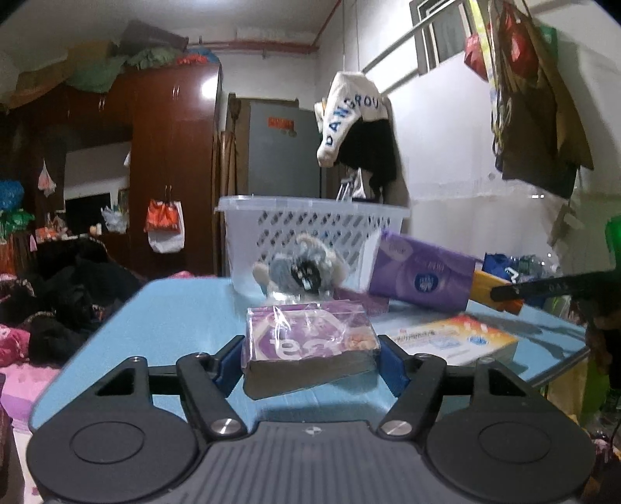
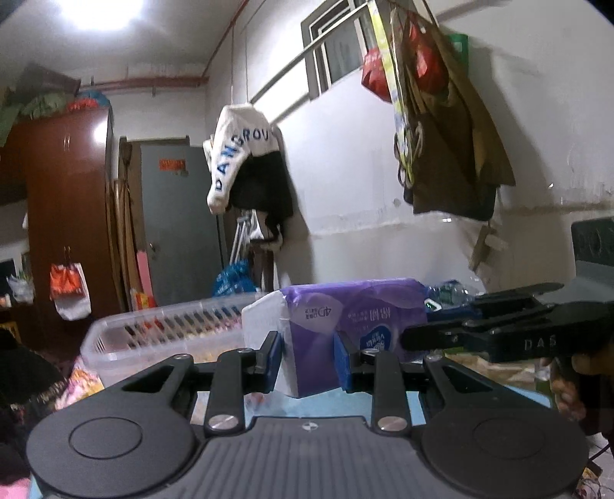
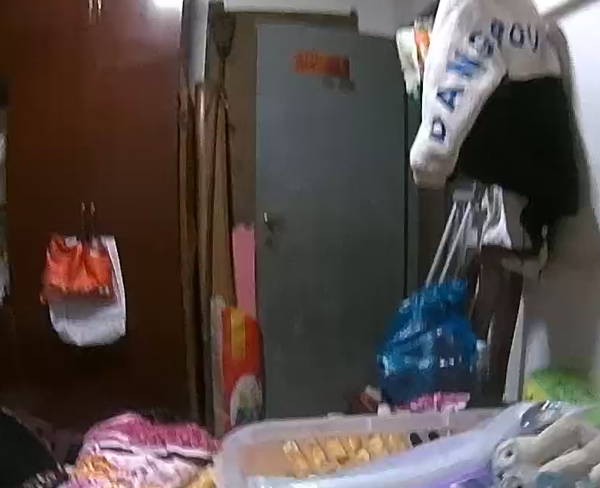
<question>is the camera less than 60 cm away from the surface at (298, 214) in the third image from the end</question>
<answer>Yes</answer>
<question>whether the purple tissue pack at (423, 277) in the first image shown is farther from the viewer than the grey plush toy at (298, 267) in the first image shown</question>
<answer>Yes</answer>
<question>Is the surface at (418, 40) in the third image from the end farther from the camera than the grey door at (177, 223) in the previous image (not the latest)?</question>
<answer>No</answer>
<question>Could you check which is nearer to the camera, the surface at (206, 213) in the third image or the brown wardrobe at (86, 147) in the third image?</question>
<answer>brown wardrobe at (86, 147) in the third image</answer>
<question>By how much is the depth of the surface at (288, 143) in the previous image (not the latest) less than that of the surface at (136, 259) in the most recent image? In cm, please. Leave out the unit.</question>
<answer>89.9</answer>
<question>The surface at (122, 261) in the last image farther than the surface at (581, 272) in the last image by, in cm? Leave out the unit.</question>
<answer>100.3</answer>
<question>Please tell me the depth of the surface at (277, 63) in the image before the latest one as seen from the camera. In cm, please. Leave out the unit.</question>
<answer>147.8</answer>
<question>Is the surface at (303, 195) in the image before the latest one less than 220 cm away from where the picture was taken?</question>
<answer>Yes</answer>
